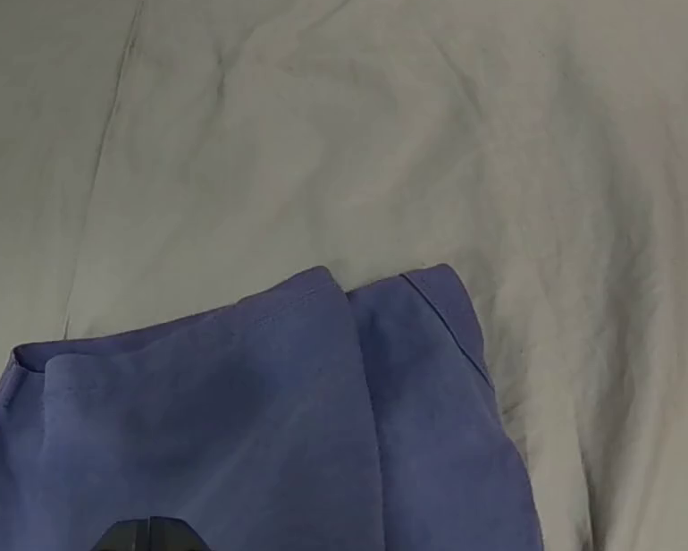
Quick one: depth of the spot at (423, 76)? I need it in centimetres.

Around 28.3 cm.

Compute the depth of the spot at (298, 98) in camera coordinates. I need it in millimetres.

Around 289 mm.

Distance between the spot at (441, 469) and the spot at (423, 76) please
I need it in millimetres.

Estimated: 211 mm.

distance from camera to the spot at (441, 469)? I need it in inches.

6.3 in.

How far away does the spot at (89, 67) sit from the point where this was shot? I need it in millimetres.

About 373 mm from the camera.

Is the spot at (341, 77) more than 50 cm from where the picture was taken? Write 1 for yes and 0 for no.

0

